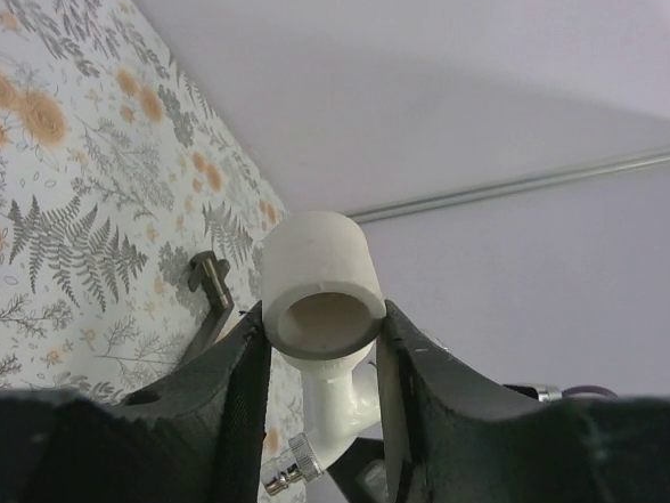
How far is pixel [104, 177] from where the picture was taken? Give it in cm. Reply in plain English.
The camera is separated from pixel [104, 177] by 43.3 centimetres.
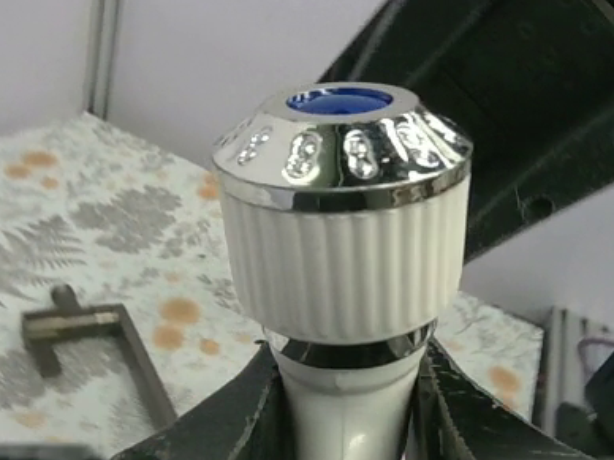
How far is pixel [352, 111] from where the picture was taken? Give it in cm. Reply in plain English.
The camera is separated from pixel [352, 111] by 9.3 centimetres.
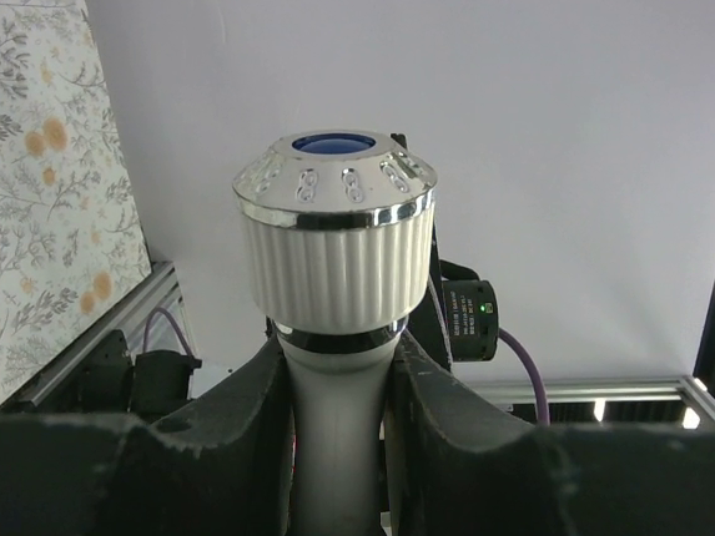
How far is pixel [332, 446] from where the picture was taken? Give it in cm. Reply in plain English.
The camera is separated from pixel [332, 446] by 10.6 centimetres.
